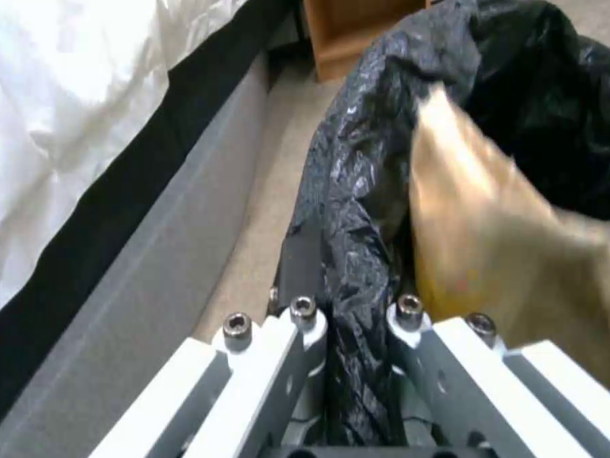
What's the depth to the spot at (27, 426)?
14.3in or so.
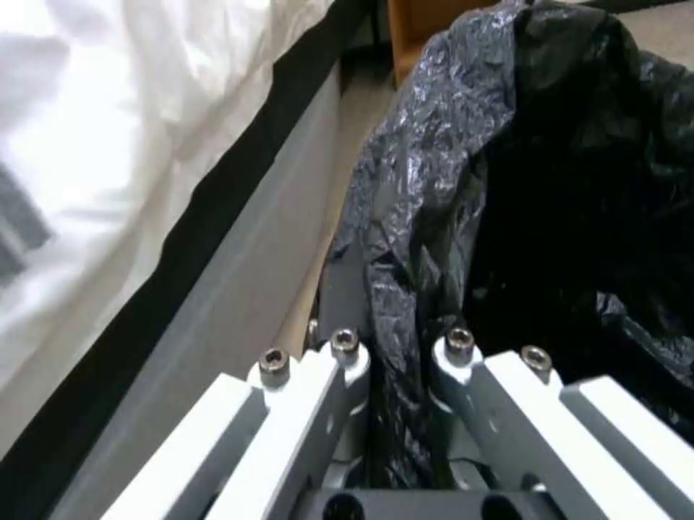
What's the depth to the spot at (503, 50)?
5.2in or so.
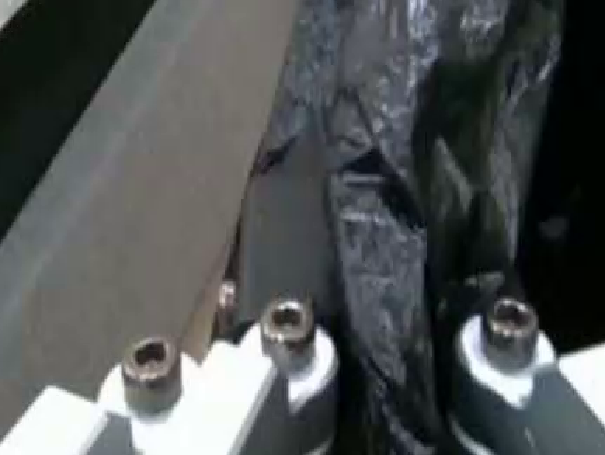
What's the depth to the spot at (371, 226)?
4.2in or so.
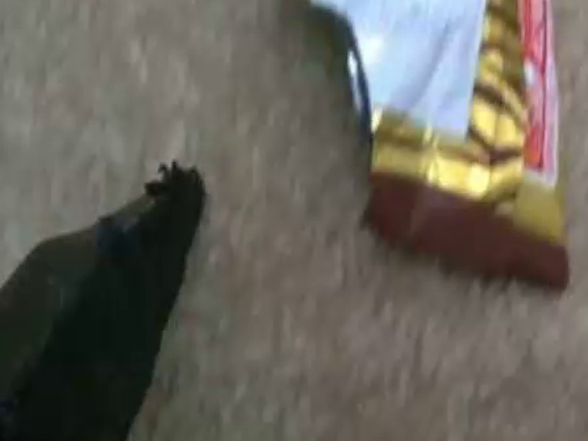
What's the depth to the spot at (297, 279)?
4.8in or so.
